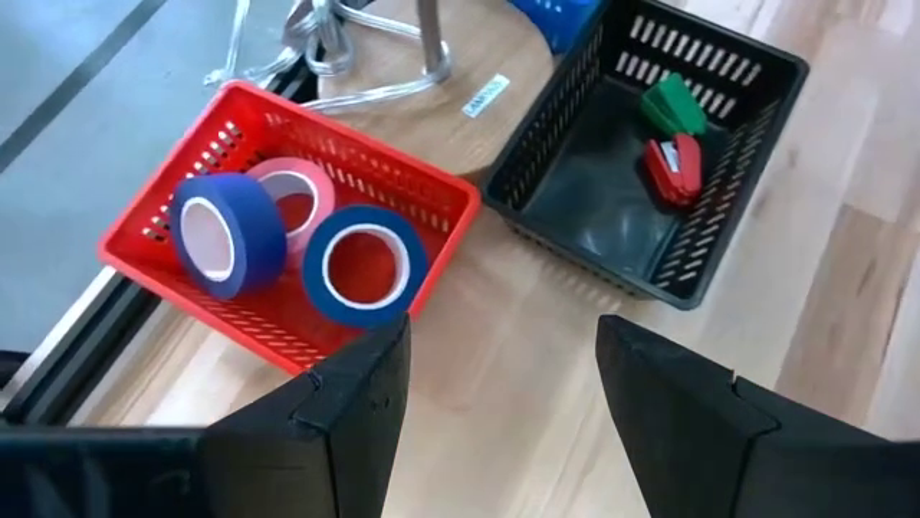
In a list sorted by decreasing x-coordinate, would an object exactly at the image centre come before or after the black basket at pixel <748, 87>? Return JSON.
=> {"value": "after"}
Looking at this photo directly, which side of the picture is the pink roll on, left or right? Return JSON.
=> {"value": "left"}
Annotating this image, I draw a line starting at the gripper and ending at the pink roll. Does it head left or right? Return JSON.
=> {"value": "left"}
